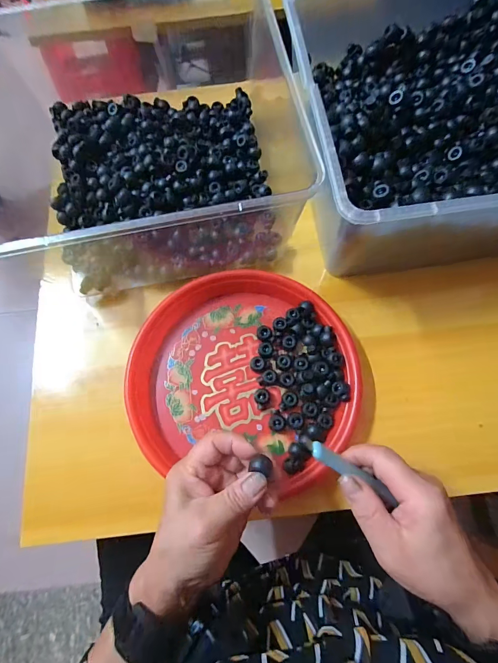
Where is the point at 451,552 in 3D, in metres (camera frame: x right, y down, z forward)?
(0.132, 0.144, 0.209)

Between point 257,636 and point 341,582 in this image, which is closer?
point 257,636

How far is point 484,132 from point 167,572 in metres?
0.513

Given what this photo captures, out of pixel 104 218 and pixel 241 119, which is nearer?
pixel 104 218

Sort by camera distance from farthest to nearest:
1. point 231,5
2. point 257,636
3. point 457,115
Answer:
point 231,5 → point 457,115 → point 257,636

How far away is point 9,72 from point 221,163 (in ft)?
3.981

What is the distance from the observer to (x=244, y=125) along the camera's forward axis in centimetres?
43.3

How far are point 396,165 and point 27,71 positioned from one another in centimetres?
137.7

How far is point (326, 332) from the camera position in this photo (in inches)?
13.70

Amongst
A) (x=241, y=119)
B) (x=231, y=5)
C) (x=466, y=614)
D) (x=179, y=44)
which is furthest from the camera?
(x=179, y=44)

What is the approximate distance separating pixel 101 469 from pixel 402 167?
1.589 feet

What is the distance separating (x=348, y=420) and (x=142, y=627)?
233 millimetres

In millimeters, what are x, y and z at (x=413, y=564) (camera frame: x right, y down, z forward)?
(109, 155, 211)

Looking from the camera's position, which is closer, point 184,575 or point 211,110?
point 184,575

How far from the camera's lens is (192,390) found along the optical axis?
13.96 inches

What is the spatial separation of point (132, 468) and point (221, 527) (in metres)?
0.240

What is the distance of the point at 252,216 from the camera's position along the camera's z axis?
0.405 meters

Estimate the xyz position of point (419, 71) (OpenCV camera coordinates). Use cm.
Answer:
(20.4, -31.3, 39.9)

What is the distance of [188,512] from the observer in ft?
0.758

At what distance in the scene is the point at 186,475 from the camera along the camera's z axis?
0.247 metres

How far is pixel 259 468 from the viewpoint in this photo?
0.242 metres

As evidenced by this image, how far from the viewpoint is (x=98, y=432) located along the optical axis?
394 millimetres

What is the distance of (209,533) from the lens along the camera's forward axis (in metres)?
0.221
